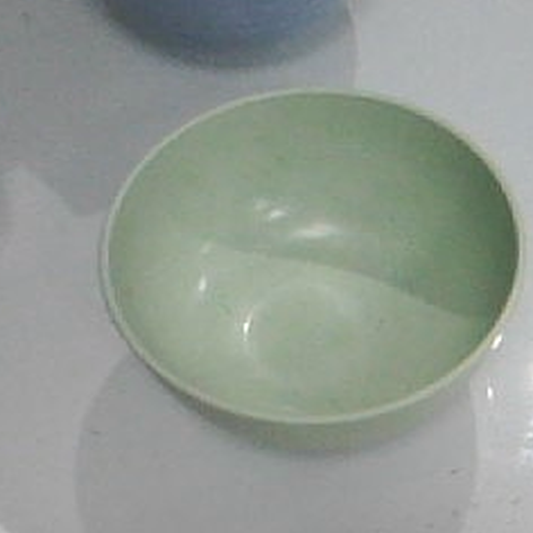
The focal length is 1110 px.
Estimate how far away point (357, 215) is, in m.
0.41
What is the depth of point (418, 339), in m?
0.39
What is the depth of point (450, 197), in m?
0.38
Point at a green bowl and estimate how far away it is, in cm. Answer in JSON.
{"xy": [310, 251], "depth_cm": 40.8}
